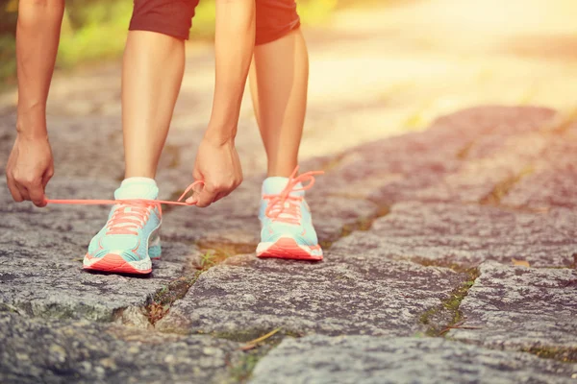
1. I'd like the real length of the cracked stone at 313,296, please. Use meters.
Based on the photo, the length of the cracked stone at 313,296 is estimated at 0.41 meters.
2. To pick up the teal running shoe at 129,231, how wide is it across in meters?
The estimated width of the teal running shoe at 129,231 is 0.09 meters.
3. How far does the camera sit from the pink shoelace at 126,215 in meters?
Judging by eye, the pink shoelace at 126,215 is 1.80 meters from the camera.
4. How distant is the pink shoelace at 126,215 from the cracked stone at 313,296 in meters?
The distance of the cracked stone at 313,296 from the pink shoelace at 126,215 is about 0.33 meters.
